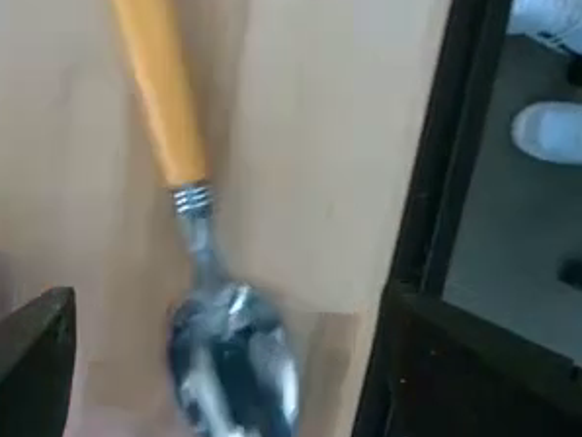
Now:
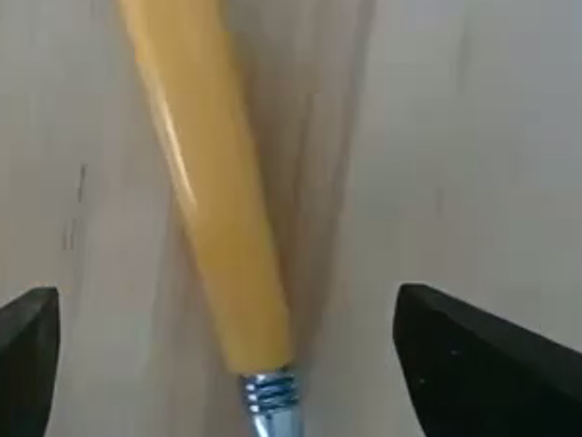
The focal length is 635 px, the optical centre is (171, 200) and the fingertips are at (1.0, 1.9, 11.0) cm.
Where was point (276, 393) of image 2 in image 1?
[195, 200]
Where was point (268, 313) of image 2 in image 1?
[192, 144]
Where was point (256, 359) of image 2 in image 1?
[185, 175]
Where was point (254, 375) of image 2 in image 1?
[181, 187]
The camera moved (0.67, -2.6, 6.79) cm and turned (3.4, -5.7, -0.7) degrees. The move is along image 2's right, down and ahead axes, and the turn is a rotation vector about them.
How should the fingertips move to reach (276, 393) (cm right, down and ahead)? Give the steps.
In image 1: (195, 200)
Lens distortion: small
With the camera's turn undone = (195, 200) rotated by (-3.4, 5.7, 0.7) degrees = (259, 239)
Parallax in y = 239 - 393 = -154 px
Pixels from centre = 239 - 200 = 39 px
Depth = (focal length * move down - pixels from centre * move ahead) / parallax = (635 * (-2.6) - 39 * 6.79) / (-154) = (-1651 - 264.81) / (-154) = -1915.81 / (-154) = 12.4 cm
Right of the camera = (x - centre x) * depth / focal length = (276 - 171) * 12.4 / 635 = 2.1 cm
Down from the camera = (y - centre y) * depth / focal length = (393 - 200) * 12.4 / 635 = 3.8 cm
Offset = (right, down, depth) - fingertips = (2.1, 3.8, 12.4) - (1.0, 1.9, 11.0) = (1.1, 1.9, 1.4) cm
Would closing now pinch that exact spot? no
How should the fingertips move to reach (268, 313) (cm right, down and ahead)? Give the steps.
In image 1: (192, 144)
Lens distortion: small
With the camera's turn undone = (192, 144) rotated by (-3.4, 5.7, 0.7) degrees = (256, 182)
Parallax in y = 182 - 313 = -131 px
Pixels from centre = 182 - 200 = -18 px
Depth = (focal length * move down - pixels from centre * move ahead) / parallax = (635 * (-2.6) - (-18) * 6.79) / (-131) = (-1651 - (-122.22)) / (-131) = -1528.78 / (-131) = 11.7 cm
Right of the camera = (x - centre x) * depth / focal length = (268 - 171) * 11.7 / 635 = 1.8 cm
Down from the camera = (y - centre y) * depth / focal length = (313 - 200) * 11.7 / 635 = 2.1 cm
Offset = (right, down, depth) - fingertips = (1.8, 2.1, 11.7) - (1.0, 1.9, 11.0) = (0.8, 0.2, 0.7) cm
Would closing now pinch that exact spot? maybe
